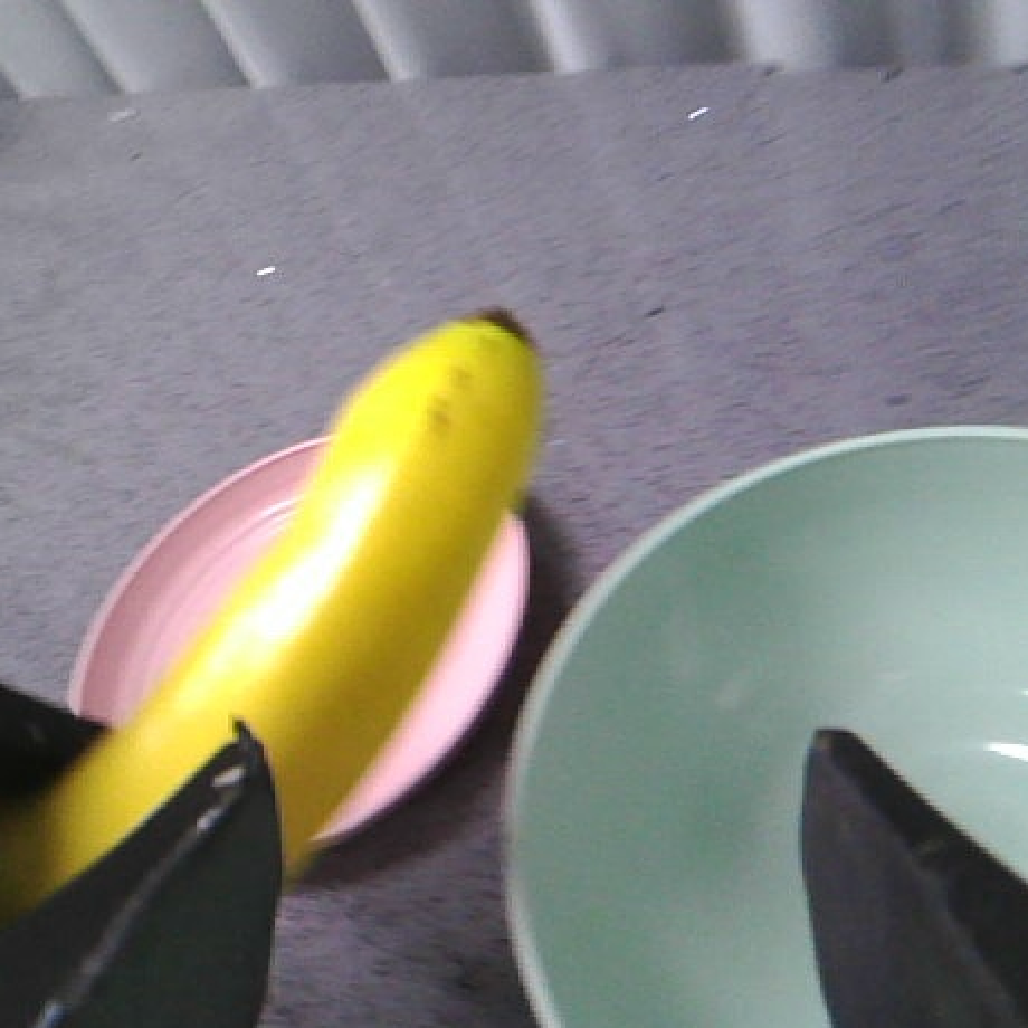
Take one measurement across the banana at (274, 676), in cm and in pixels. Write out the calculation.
Physical span ≈ 12.1 cm
Edge pixels: (18, 915), (537, 433)
Span in pixels = √((537 - 18)² + (915 - 433)²) = 708 px
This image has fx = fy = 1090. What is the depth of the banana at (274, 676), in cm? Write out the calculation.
Distance = focal length · physical span / span in pixels = 1090 · 12.1 / 708 = 18.6 cm
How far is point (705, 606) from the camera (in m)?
0.304
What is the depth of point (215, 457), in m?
0.559
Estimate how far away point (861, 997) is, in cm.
9.6
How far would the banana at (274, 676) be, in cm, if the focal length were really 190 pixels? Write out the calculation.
Distance = focal length · physical span / span in pixels = 190 · 12.1 / 708 = 3.2 cm
